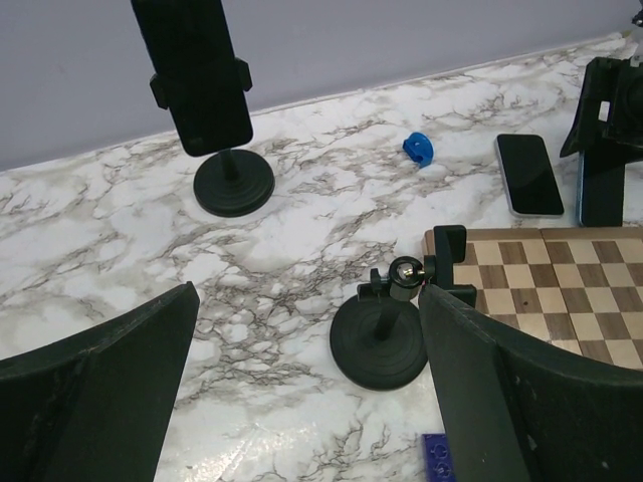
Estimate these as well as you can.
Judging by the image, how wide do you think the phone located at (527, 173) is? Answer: 7.3 cm, roughly.
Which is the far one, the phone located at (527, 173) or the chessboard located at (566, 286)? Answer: The phone, it's more distant.
